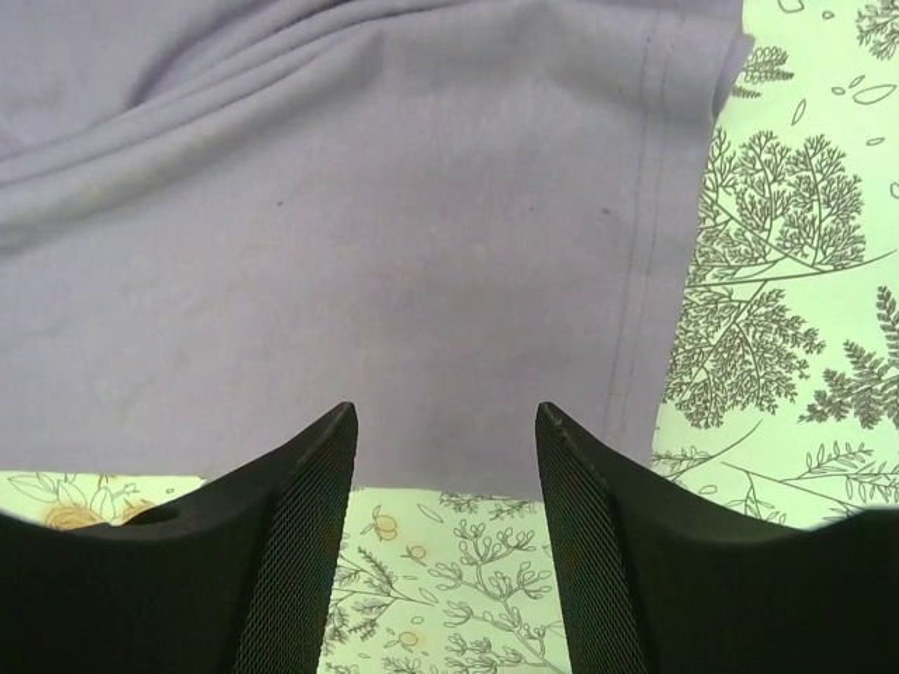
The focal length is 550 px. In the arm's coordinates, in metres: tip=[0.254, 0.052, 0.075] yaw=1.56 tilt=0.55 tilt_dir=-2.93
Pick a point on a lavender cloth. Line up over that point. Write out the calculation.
Lavender cloth: pixel (410, 209)
Going straight down, the gripper lands at: (470, 337)
Gap right in the image ~ -0.023 m
Gap up in the image ~ 0.047 m
Image right, in the arm's axes = (cos(yaw), sin(yaw)) = (cos(1.56), sin(1.56)) = (0.011, 1.000)
Image up, in the arm's axes = (-sin(yaw), cos(yaw)) = (-1.000, 0.011)
Move = gap right * image right + gap up * image up = -0.023 * (0.011, 1.000) + 0.047 * (-1.000, 0.011) = (-0.047, -0.022) m
New position = tip + move = (0.254, 0.052) + (-0.047, -0.022) = (0.207, 0.030) m
Length of the move = sqrt((-0.047)**2 + (-0.022)**2) = 0.052 m
Lined up before moving (within 0.02 m)? 0.052 >= 0.02, so no
